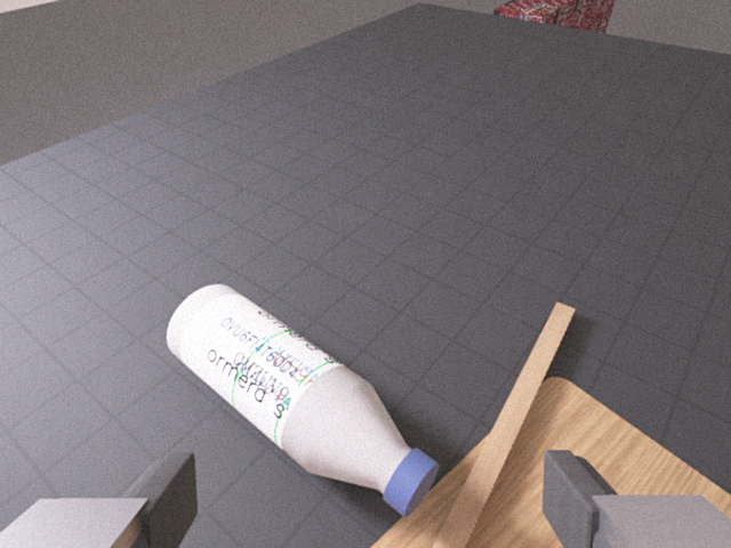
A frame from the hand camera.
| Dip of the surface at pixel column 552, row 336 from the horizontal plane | 0° |
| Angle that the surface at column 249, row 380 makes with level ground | 42° |
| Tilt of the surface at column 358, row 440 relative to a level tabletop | 31° |
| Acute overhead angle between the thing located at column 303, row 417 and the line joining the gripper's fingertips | 40° |
